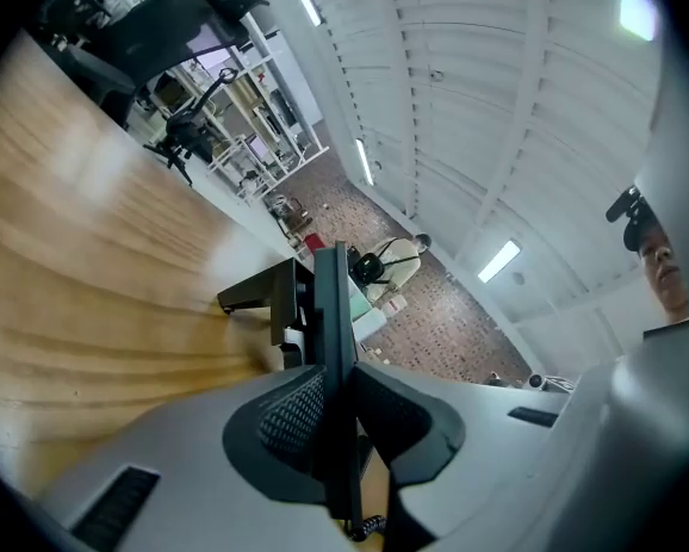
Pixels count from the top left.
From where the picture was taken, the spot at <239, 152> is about 7.7ft away.
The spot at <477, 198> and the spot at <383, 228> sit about 7.3ft from each other.
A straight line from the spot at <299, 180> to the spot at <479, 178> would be 17.1ft long.
